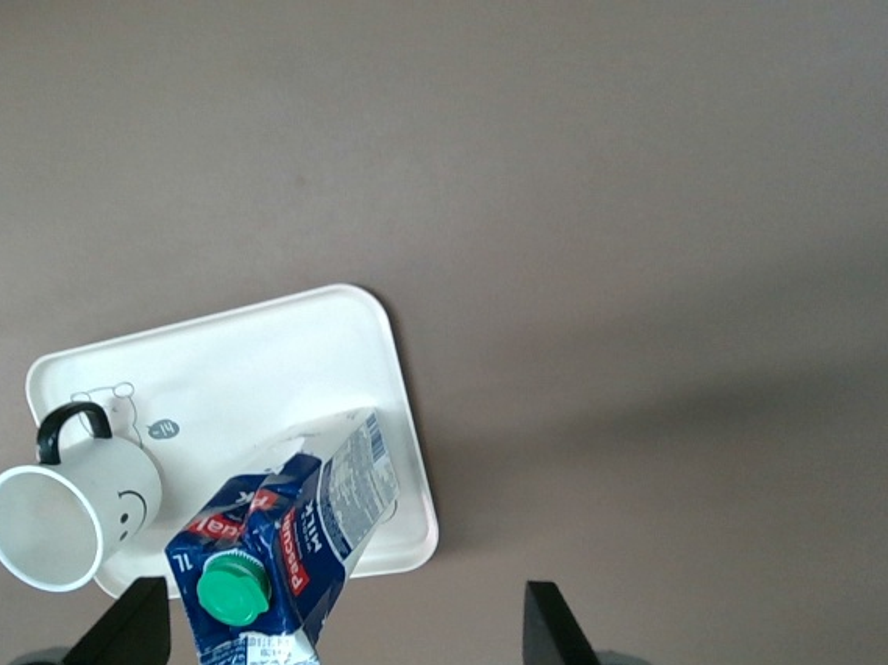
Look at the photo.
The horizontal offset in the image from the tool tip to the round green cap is 5.7 centimetres to the left.
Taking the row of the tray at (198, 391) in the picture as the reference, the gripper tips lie below it.
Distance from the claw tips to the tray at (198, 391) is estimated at 33.4 centimetres.
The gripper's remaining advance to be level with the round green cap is 9.4 centimetres.
